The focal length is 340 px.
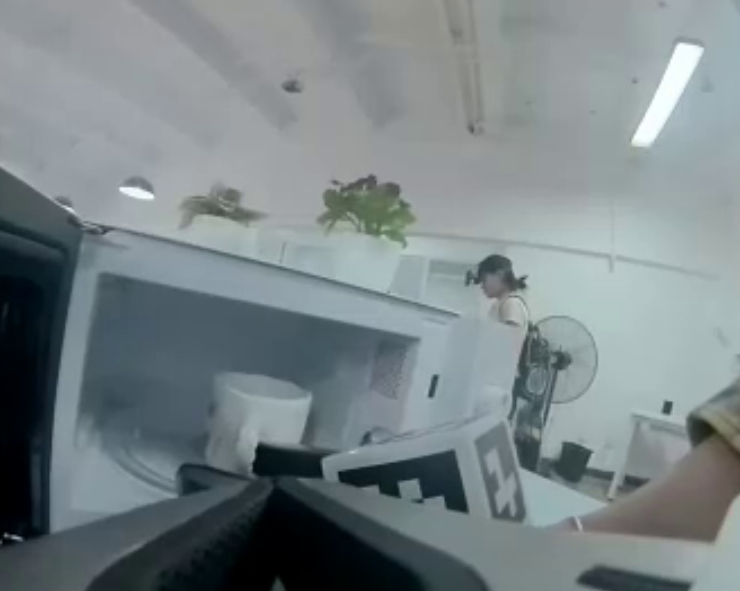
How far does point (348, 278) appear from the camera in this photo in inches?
15.05

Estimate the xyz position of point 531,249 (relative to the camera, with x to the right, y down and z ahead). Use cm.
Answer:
(172.4, -48.4, 365.3)

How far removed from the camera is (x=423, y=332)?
1.102ft

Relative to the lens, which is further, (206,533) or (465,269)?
(465,269)

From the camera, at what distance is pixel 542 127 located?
354.9 centimetres

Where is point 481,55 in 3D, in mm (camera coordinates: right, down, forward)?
(1049, -2010, 2640)

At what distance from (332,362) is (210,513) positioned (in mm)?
347

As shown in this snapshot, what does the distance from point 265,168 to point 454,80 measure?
2.622 m

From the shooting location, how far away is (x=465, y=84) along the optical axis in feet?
9.954

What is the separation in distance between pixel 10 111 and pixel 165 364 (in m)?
5.606

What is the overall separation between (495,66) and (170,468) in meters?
3.561

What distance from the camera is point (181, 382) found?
1.320ft

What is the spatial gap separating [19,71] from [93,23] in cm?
136.7

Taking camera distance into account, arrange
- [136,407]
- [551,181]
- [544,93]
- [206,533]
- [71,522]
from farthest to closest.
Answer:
1. [551,181]
2. [544,93]
3. [136,407]
4. [71,522]
5. [206,533]

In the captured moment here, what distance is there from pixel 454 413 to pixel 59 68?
4.973 meters

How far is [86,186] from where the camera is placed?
3.940 meters

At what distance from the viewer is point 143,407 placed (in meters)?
0.372

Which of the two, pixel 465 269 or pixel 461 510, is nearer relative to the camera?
pixel 461 510

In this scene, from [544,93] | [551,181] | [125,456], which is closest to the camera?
[125,456]

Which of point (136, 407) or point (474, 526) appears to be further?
point (136, 407)

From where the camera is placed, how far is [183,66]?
2976 mm

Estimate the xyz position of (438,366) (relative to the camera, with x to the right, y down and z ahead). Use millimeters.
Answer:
(71, 72, 353)

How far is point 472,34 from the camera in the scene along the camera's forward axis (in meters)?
2.445
